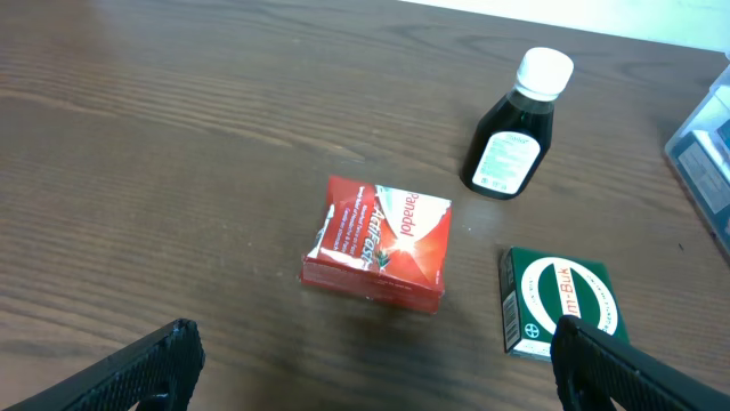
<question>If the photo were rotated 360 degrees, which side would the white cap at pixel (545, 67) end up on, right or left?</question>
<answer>right</answer>
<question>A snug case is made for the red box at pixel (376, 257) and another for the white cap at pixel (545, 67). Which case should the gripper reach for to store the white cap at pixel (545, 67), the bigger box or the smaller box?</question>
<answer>the smaller box</answer>
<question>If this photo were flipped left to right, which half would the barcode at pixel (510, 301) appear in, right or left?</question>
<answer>left</answer>
